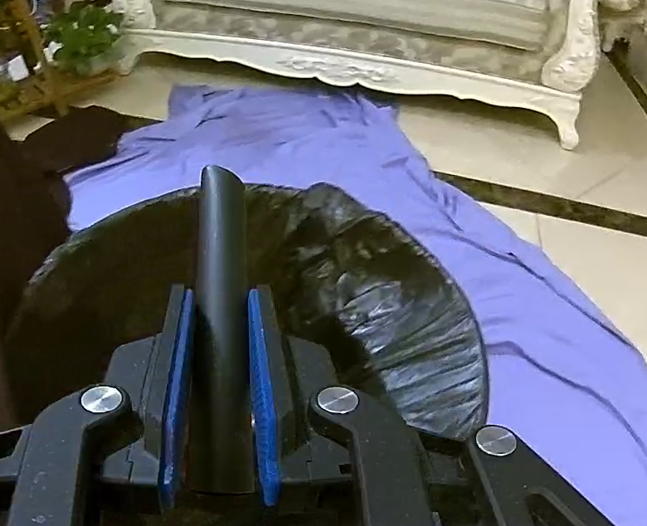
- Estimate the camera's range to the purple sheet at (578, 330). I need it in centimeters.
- 97.7cm
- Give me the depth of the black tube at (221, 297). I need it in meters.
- 0.120m
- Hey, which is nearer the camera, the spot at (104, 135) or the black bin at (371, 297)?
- the black bin at (371, 297)
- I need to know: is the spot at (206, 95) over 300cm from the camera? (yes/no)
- no
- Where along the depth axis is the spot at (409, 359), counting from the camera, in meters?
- 0.295m
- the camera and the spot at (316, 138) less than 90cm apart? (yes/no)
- no
